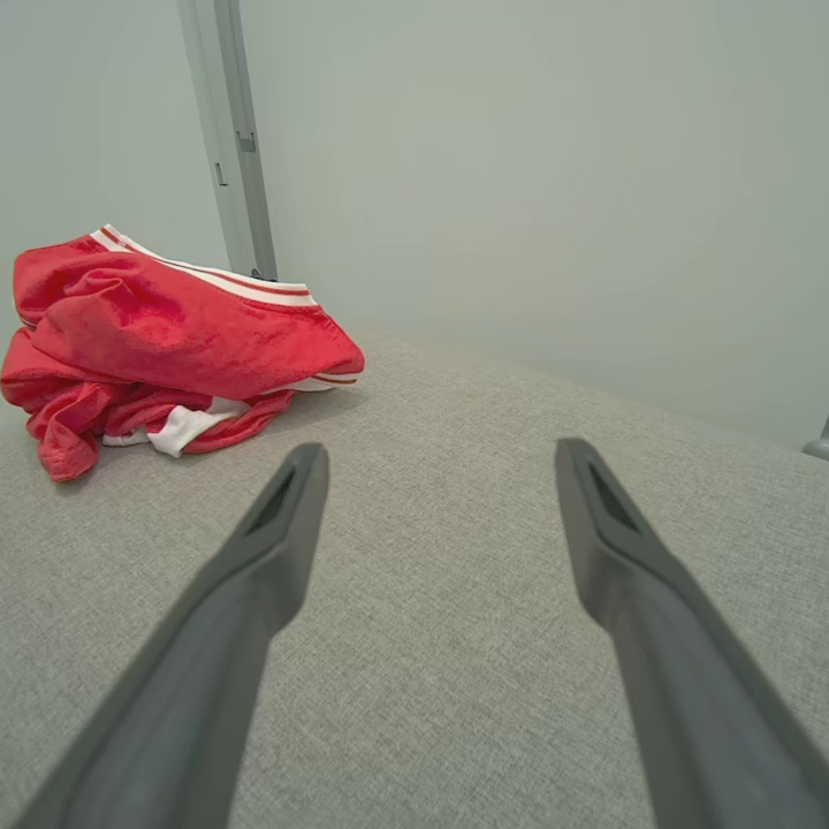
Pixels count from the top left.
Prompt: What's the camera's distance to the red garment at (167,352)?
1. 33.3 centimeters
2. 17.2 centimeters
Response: 1.

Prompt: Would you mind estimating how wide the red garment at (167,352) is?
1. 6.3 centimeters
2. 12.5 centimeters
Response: 2.

